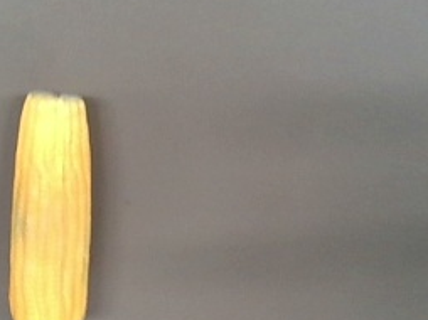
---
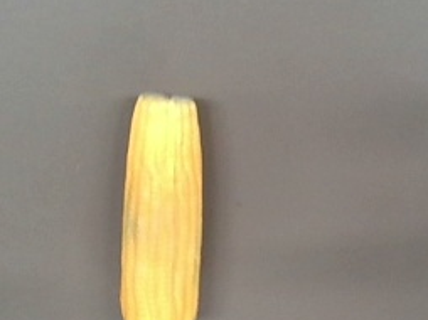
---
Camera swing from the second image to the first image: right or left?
Right
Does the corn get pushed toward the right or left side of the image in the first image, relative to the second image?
Left
